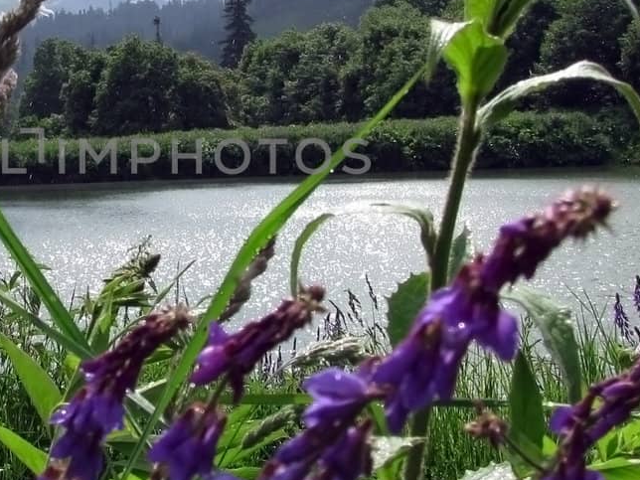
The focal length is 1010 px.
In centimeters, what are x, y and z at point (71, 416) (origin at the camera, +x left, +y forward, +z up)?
(21, 86, -15)

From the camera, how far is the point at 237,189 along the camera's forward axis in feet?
106

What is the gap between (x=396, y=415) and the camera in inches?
26.5

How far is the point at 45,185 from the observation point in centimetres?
3648

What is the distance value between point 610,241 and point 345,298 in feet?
18.2

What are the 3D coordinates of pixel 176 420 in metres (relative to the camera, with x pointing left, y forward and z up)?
(0.12, 0.83, -0.15)

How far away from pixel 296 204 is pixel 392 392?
28cm

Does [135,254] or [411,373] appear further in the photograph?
[135,254]

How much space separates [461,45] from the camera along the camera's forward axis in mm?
1017

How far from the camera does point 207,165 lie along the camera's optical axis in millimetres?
42844

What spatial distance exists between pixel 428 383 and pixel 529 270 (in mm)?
97

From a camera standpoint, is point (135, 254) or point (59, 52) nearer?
point (135, 254)

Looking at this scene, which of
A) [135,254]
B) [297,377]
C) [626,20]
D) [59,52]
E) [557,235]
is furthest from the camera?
[59,52]

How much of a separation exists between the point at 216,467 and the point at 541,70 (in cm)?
5634

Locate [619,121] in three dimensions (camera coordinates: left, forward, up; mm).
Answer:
(-12812, 46676, 5275)

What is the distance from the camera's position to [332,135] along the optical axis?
1766 inches

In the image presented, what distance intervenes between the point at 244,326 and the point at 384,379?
192mm

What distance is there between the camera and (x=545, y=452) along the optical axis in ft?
3.43

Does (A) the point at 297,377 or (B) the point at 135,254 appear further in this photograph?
(B) the point at 135,254

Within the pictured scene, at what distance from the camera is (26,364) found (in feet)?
3.60

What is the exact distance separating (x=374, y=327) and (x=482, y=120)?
17.7 feet

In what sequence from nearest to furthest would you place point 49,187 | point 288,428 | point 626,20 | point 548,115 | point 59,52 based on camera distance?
point 288,428
point 49,187
point 548,115
point 626,20
point 59,52

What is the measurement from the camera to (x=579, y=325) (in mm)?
7226
